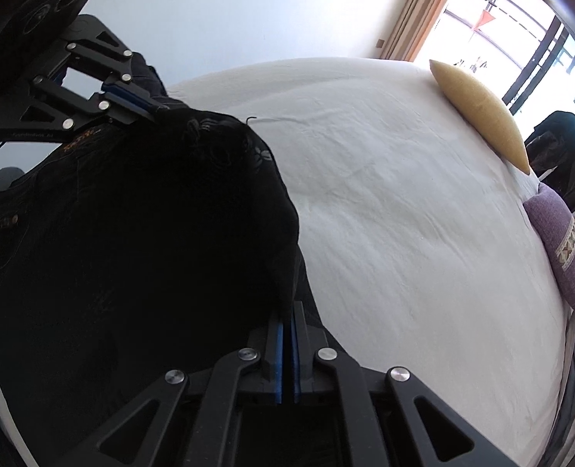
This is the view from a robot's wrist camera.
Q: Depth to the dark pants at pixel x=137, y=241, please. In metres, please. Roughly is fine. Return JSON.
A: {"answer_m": 0.15}
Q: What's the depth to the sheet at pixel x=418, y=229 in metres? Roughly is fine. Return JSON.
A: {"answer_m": 0.23}
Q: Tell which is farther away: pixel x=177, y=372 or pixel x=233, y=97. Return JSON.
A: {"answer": "pixel x=233, y=97"}
